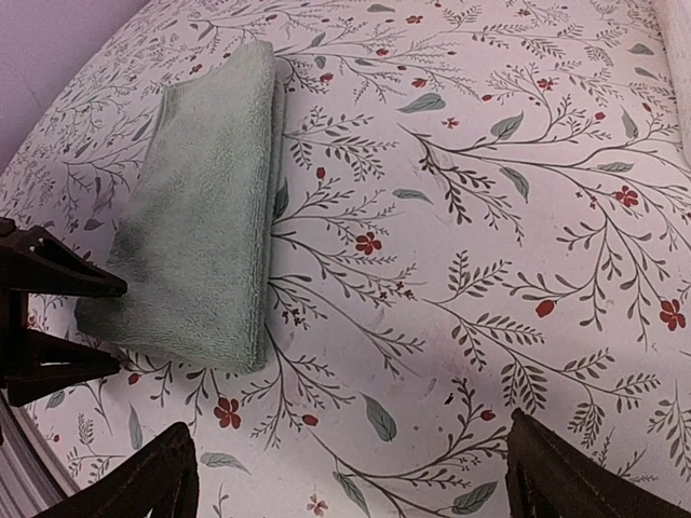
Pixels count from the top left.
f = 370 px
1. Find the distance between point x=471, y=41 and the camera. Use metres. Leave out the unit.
0.261
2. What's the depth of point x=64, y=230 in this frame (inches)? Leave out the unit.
11.5
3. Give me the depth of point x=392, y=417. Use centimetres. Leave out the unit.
16.3
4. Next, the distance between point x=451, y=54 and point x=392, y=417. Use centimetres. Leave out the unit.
26.5
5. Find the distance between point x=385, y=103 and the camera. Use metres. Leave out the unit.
0.248
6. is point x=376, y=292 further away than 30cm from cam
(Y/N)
N.
